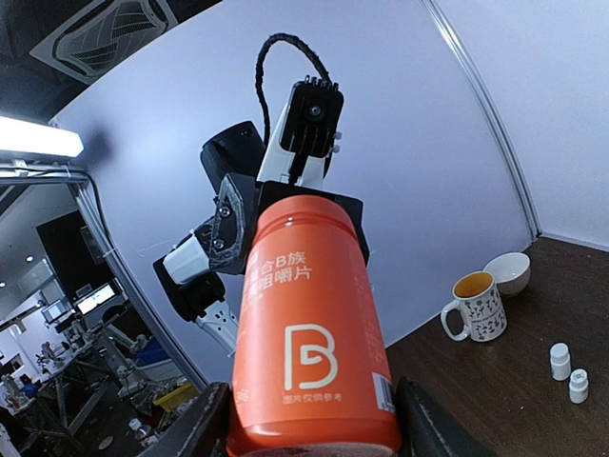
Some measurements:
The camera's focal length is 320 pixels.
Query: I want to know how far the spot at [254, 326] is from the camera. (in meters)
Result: roughly 0.095 meters
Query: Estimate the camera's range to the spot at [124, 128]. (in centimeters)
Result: roughly 66.1 centimeters
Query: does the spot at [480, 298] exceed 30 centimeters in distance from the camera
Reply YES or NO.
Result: YES
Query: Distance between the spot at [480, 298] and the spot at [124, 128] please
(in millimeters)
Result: roughly 845 millimeters
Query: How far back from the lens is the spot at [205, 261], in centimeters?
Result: roughly 41.8 centimeters
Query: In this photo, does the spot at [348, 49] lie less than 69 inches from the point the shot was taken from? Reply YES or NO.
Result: YES
